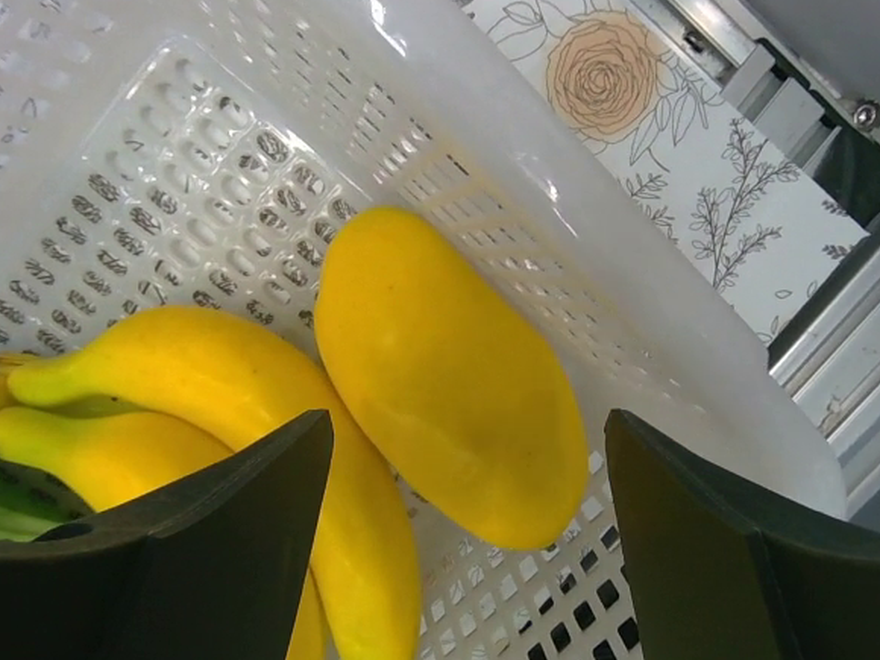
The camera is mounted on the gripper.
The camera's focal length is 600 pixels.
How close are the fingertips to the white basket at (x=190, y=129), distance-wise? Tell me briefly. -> The white basket at (x=190, y=129) lies roughly 14 centimeters from the fingertips.
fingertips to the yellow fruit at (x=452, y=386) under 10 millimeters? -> Nope
